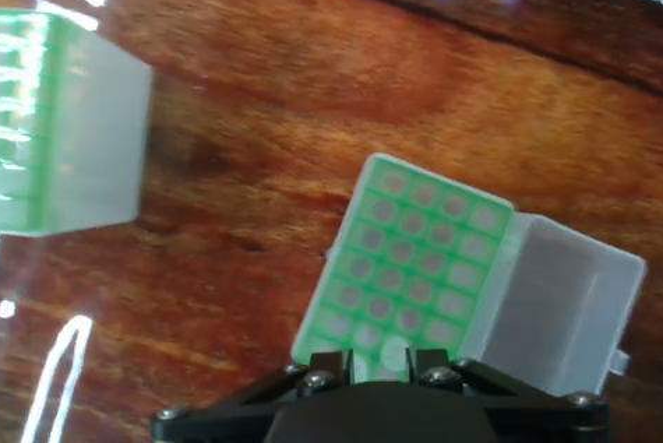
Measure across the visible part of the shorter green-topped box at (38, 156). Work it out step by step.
True size ~ 12.2 cm
Edges: (34, 235), (47, 14)
Size in the image = sqrt((47 - 34)**2 + (235 - 14)**2) = 221 px
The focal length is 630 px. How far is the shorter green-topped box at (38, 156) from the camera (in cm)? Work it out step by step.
Distance = focal length * true size / size in the image = 630 * 12.2 / 221 = 34.8 cm
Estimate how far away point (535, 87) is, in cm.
47.9
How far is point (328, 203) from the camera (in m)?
0.483
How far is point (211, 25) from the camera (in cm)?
48.3
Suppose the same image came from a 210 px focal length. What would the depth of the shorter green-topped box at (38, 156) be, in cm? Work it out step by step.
Distance = focal length * true size / size in the image = 210 * 12.2 / 221 = 11.6 cm
